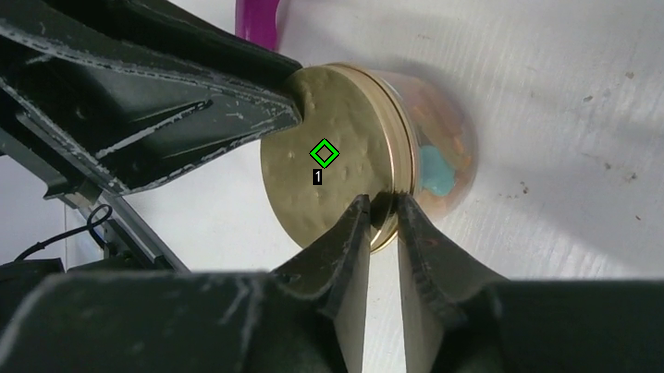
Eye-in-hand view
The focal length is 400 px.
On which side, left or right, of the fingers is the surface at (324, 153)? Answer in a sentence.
From the hand's current position, the surface at (324, 153) is to the left.
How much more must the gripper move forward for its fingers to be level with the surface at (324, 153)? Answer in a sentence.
Moving straight along its axis, the tool tip reaches the level of the surface at (324, 153) after 0.023 meters.
